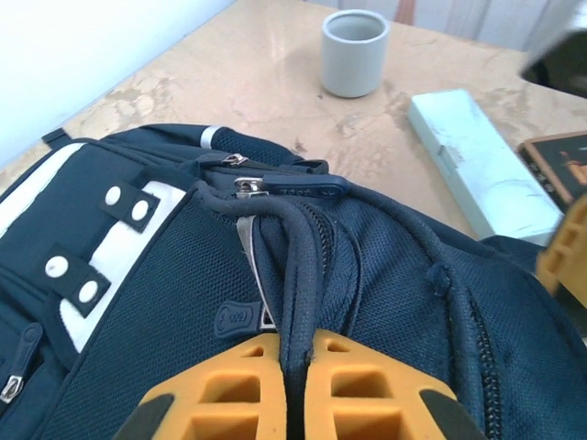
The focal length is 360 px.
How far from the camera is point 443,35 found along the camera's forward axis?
52.0 cm

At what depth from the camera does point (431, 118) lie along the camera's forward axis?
0.38m

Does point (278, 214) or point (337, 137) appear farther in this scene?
point (337, 137)

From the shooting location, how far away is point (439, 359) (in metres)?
0.10

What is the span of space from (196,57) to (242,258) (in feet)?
1.55

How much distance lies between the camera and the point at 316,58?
0.50 m

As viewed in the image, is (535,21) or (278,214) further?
(535,21)

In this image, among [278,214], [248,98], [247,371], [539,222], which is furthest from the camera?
[248,98]

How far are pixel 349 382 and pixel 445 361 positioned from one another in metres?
0.04

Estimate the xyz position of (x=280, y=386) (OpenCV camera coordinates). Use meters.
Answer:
(-0.002, 0.030, 0.065)

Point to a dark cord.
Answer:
[303,257]

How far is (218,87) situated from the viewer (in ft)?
1.53

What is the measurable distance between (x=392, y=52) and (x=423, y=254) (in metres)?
0.46

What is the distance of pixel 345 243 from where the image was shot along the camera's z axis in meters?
0.12

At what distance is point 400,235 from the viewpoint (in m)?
0.13

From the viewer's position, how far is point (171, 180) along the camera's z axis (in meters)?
0.19

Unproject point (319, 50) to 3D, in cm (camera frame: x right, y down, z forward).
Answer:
(4.2, -24.0, 50.8)

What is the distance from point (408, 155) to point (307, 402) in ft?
1.17
